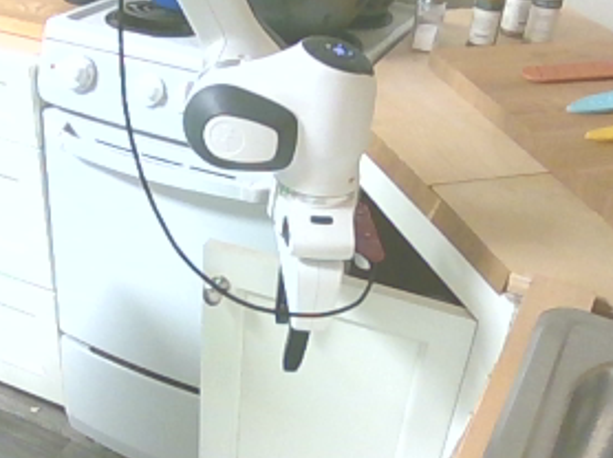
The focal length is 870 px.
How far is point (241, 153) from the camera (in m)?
0.80
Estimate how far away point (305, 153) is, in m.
0.81
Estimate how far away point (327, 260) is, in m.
0.83
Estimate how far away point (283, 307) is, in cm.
101.6
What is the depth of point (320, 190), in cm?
82.8
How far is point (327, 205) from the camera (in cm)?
83.8
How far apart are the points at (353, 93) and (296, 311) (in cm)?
21.1
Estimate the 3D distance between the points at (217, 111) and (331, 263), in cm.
17.9
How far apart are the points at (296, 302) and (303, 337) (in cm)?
9.1
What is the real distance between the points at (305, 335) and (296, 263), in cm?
11.7
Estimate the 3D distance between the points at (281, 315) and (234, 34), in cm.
32.5
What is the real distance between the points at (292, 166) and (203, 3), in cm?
18.6
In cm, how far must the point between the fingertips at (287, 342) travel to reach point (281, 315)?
4.1
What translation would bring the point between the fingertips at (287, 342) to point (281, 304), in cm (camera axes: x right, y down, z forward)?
-0.7, -4.4, 1.6
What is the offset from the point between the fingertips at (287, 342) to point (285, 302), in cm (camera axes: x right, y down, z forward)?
-0.2, -4.6, 1.4
